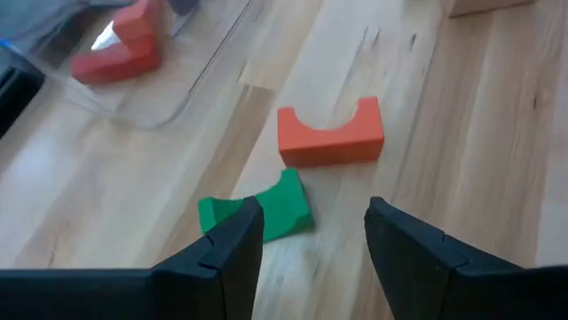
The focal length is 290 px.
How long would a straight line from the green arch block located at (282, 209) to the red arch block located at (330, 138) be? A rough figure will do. Approximately 0.05 metres.
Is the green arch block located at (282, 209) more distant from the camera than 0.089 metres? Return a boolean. true
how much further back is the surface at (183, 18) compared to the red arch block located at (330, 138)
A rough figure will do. My estimate is 0.11 metres.
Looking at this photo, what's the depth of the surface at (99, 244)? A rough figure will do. 0.20 metres or so.
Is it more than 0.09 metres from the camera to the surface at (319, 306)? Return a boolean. true
